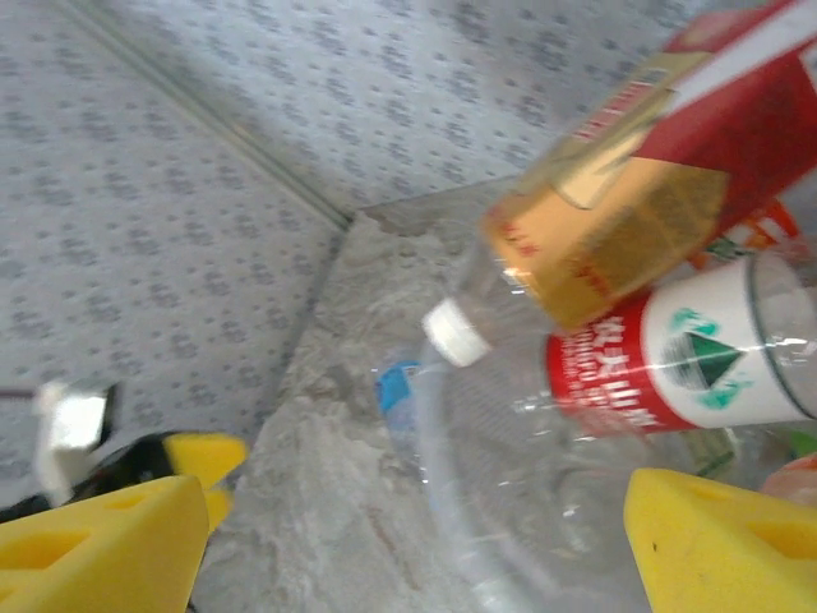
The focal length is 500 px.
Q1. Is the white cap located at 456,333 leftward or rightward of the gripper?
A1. Right.

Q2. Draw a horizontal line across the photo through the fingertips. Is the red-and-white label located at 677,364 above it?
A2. Yes.

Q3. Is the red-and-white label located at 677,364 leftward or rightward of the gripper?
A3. Right.

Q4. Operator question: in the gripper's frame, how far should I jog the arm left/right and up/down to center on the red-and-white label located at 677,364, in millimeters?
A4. 98 millimeters right / 26 millimeters down.

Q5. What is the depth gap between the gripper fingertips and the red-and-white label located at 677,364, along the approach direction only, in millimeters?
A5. Roughly 87 millimeters.

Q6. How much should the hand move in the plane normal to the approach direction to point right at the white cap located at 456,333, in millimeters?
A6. 19 millimeters right / 29 millimeters down.

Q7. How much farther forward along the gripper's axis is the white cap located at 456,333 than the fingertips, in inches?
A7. Roughly 4.6 inches.

